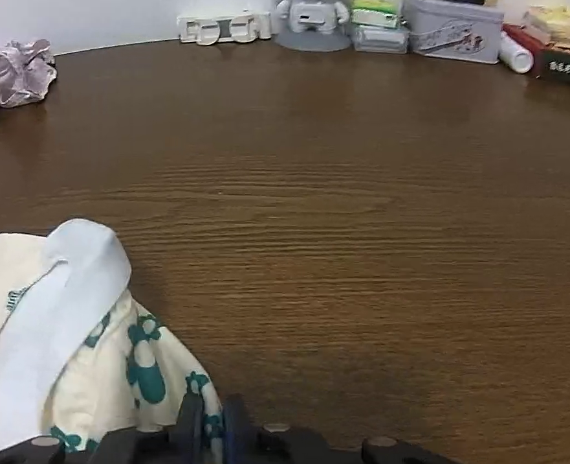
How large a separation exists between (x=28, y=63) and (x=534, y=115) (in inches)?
18.27

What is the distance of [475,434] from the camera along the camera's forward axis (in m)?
0.157

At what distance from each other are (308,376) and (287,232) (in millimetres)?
87

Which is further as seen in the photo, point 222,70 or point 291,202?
point 222,70

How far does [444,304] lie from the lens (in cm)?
20.7

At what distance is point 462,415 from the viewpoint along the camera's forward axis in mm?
163

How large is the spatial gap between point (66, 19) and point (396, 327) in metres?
0.538

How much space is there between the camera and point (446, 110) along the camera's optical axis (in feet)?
1.214

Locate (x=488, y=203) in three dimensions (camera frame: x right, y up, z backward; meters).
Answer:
(0.121, 0.019, -0.270)

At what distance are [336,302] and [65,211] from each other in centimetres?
16.4

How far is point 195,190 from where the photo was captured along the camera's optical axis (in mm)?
273

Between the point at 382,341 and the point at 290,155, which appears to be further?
the point at 290,155

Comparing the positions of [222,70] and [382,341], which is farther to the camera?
[222,70]

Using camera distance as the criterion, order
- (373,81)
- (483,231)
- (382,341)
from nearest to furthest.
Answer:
(382,341), (483,231), (373,81)

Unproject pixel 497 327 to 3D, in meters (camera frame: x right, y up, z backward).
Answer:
(0.095, -0.039, -0.197)

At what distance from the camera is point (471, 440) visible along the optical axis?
15.5 cm

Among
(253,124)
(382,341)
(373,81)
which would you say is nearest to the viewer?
(382,341)

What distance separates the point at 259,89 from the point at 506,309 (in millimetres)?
269

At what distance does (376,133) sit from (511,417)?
217 mm

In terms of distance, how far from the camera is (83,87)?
419mm

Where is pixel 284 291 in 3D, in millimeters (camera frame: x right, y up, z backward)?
(0, -26, -212)

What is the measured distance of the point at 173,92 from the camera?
0.391m

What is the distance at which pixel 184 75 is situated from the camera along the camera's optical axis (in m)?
0.424
